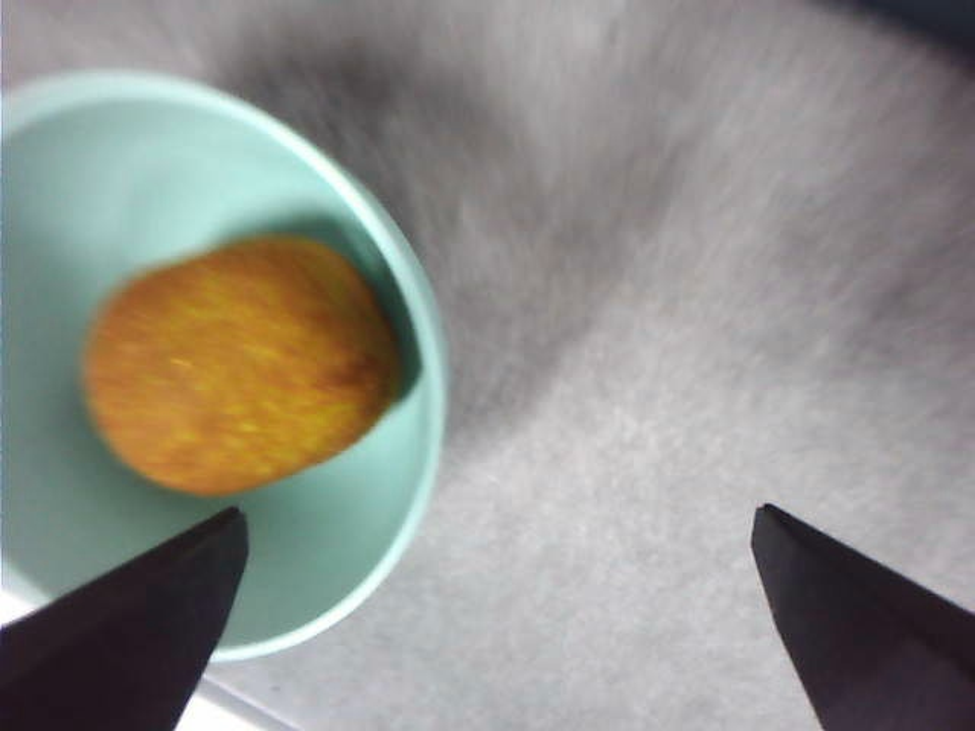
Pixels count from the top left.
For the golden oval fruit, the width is 2.7 inches.
